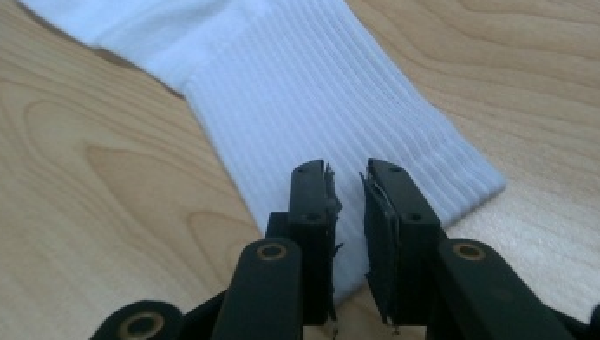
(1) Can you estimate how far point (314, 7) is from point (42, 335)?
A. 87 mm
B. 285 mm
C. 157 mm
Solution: C. 157 mm
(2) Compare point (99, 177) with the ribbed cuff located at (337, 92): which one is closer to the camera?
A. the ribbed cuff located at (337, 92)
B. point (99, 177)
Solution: A. the ribbed cuff located at (337, 92)
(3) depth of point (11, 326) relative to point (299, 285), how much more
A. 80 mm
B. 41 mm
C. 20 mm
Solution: A. 80 mm
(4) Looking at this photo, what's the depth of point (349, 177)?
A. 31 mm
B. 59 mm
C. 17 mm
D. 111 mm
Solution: D. 111 mm
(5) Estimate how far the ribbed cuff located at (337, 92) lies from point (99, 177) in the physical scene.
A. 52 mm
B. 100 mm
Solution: B. 100 mm
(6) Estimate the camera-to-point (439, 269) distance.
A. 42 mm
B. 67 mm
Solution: B. 67 mm
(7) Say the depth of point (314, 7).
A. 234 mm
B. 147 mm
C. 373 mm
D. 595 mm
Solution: B. 147 mm
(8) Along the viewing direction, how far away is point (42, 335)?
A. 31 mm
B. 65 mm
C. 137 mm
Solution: C. 137 mm
